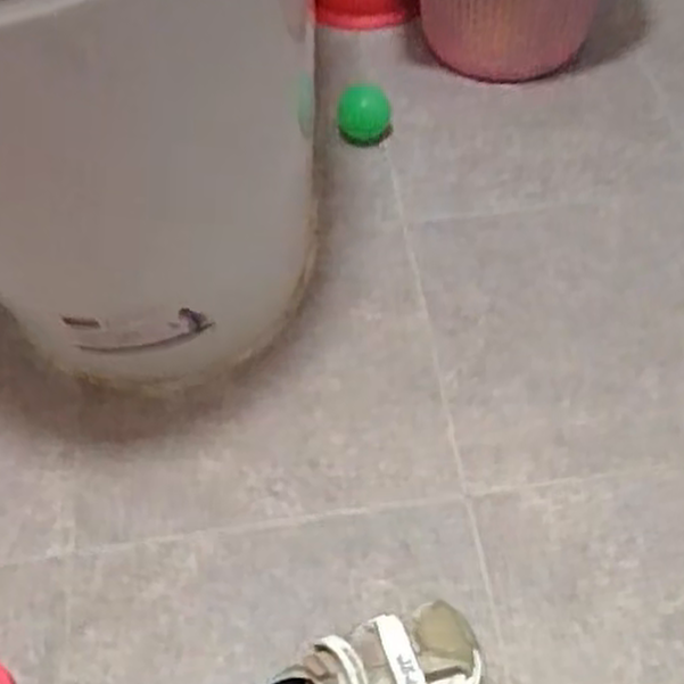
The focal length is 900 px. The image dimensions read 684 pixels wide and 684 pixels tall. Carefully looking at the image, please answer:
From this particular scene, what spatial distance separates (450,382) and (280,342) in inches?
6.06

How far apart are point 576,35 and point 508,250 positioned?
29.8 cm

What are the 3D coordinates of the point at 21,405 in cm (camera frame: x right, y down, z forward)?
(-26.8, 5.4, 76.4)

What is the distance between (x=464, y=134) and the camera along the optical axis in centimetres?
93.8

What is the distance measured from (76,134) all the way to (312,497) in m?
0.316

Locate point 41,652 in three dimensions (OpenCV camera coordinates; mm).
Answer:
(-207, 215, 623)

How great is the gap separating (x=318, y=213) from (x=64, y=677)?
0.487 m

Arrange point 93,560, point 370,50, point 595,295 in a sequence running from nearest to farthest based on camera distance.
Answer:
point 93,560 → point 595,295 → point 370,50

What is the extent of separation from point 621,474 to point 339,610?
239mm

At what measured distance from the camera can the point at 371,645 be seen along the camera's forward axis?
567 mm

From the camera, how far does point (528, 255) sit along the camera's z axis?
0.820 m

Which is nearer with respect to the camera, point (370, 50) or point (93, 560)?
point (93, 560)

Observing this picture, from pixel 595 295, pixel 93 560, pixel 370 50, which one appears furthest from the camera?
pixel 370 50

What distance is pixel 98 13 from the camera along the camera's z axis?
1.470ft

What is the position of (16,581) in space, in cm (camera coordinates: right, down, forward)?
(-24.1, 17.8, 67.3)

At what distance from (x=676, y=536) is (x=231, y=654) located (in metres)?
0.331

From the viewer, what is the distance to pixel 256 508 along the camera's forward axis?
689 millimetres

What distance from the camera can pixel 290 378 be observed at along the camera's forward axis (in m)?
0.763

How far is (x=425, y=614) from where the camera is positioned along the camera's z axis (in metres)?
0.581

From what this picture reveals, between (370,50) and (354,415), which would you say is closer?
(354,415)

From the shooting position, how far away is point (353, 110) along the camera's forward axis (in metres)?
0.914

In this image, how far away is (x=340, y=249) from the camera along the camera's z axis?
2.873 feet
